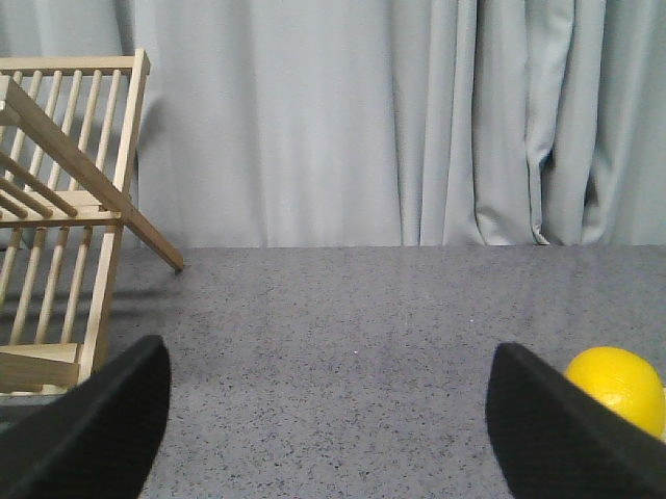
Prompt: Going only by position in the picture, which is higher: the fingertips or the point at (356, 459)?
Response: The fingertips.

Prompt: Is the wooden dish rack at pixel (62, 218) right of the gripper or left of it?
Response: Left.

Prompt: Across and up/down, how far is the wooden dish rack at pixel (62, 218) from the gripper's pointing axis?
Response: 24.1 centimetres to the left and 8.5 centimetres down.

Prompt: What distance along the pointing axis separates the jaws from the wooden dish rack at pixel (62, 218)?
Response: About 35.0 centimetres.

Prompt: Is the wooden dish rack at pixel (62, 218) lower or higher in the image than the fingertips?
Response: Higher.

